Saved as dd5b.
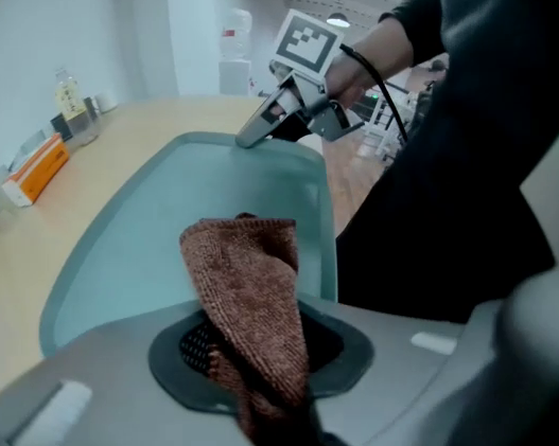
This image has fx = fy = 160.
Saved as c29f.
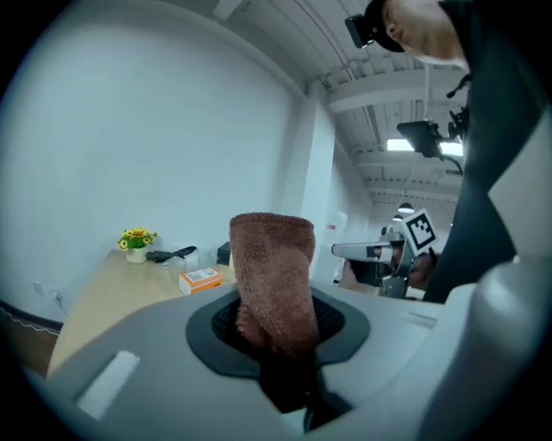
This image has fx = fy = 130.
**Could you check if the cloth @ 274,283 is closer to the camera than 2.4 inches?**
nope

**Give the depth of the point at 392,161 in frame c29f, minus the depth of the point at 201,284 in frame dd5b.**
75.8 inches

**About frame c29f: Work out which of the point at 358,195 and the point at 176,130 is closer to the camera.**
the point at 176,130

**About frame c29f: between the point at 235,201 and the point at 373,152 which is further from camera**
the point at 373,152

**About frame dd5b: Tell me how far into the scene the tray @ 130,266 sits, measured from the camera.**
4.2 inches

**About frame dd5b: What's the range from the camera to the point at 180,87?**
26.1 inches

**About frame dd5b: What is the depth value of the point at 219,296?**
3.0 inches

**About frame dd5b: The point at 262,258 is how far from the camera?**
3.7 inches

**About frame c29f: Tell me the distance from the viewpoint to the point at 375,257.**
7.1 inches

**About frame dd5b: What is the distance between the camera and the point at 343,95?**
6.7 inches

